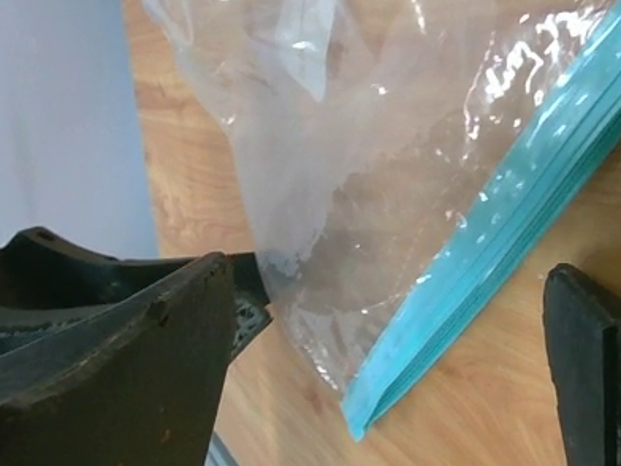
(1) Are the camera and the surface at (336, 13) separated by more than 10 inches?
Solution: No
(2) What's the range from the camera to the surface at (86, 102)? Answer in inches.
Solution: About 25.1 inches
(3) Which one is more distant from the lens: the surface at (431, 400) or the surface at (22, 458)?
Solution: The surface at (431, 400)
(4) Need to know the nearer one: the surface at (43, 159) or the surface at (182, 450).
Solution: The surface at (182, 450)
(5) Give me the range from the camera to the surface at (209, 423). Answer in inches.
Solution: About 5.4 inches
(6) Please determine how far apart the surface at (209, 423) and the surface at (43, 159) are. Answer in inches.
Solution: About 21.5 inches
